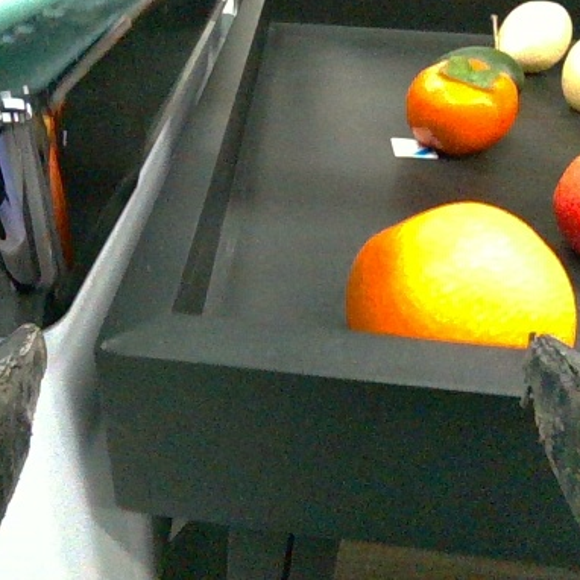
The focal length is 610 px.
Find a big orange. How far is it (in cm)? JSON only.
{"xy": [463, 278], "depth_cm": 21.8}
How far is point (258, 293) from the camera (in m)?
0.319
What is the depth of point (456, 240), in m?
0.229
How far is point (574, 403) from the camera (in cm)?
8.6
